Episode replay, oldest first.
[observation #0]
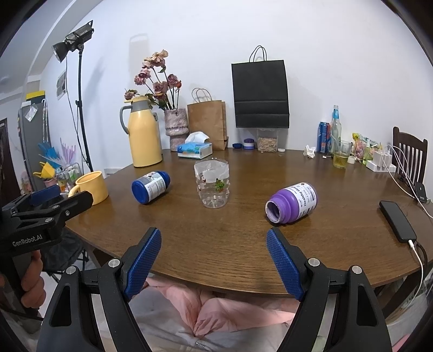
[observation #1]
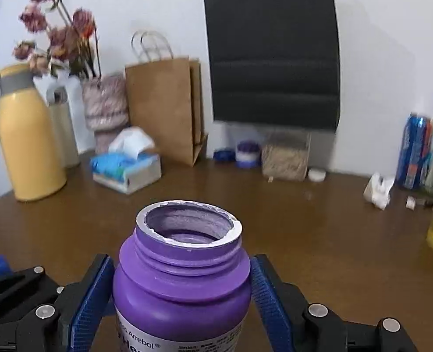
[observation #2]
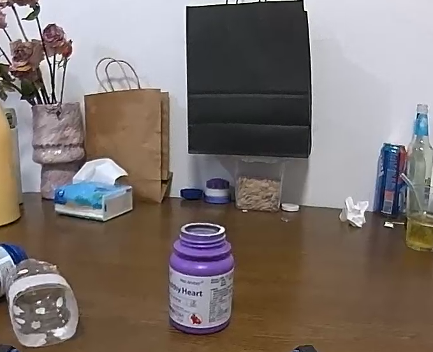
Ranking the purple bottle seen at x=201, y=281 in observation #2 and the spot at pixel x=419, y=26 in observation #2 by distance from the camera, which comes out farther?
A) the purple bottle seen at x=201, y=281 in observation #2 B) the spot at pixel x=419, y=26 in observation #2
B

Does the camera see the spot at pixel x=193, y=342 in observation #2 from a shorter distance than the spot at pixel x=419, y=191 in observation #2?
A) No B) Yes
B

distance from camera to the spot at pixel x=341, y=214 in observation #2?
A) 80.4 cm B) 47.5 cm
A

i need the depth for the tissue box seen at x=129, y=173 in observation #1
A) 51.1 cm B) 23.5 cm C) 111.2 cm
A

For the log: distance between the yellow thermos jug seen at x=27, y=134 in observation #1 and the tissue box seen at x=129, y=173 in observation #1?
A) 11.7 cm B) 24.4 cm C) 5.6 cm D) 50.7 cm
B

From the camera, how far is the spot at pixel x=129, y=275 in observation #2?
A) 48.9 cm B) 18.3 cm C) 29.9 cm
A

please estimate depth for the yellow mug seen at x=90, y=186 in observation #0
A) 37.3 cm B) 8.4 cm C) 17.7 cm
A

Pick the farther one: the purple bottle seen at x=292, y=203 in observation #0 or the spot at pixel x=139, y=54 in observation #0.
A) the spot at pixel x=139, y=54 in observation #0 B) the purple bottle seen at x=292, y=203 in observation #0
A

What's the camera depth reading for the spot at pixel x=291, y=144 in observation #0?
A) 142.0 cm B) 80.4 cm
B

